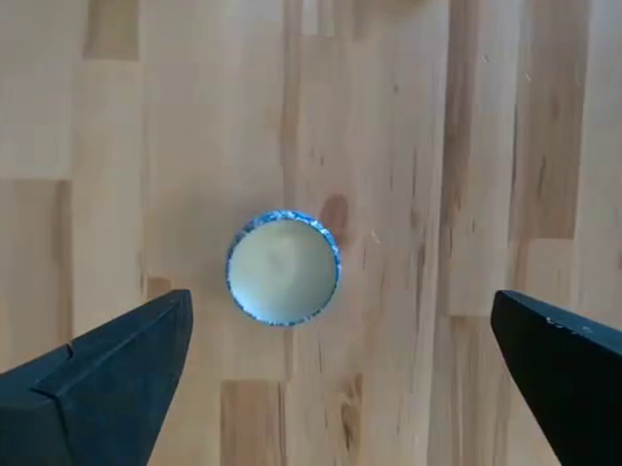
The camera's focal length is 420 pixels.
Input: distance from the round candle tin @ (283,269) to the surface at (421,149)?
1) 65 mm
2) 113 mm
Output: 2
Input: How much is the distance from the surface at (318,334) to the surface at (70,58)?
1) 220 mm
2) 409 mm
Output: 1
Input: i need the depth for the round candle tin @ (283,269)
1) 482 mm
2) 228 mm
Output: 2
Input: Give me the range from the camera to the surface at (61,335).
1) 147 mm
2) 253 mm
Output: 2
